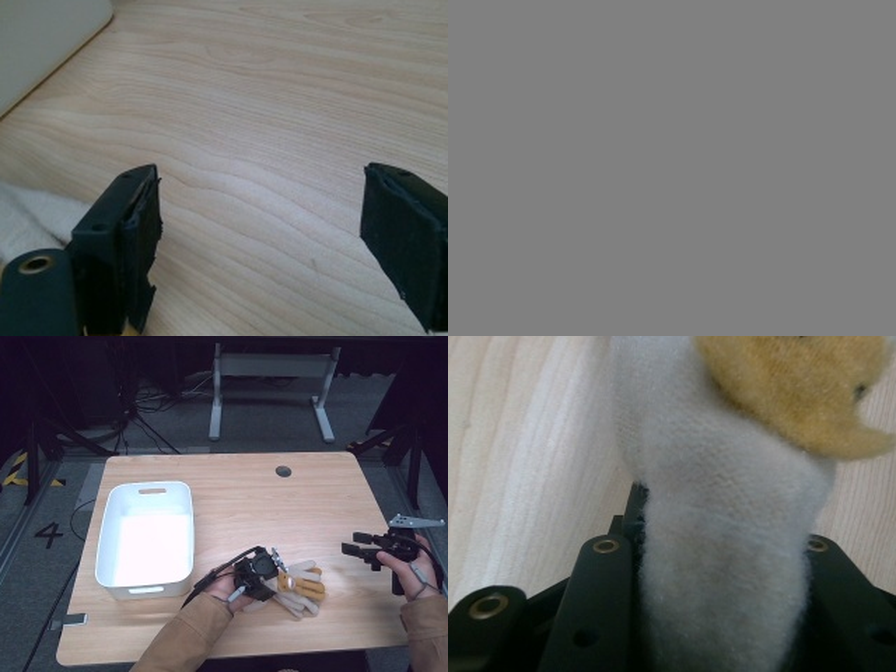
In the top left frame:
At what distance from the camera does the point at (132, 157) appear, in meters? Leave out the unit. 0.270
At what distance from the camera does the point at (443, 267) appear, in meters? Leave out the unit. 0.068
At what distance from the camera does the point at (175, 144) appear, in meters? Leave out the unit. 0.263
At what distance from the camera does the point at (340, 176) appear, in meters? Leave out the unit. 0.203
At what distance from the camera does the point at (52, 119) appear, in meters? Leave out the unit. 0.342
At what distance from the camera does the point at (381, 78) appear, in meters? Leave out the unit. 0.237
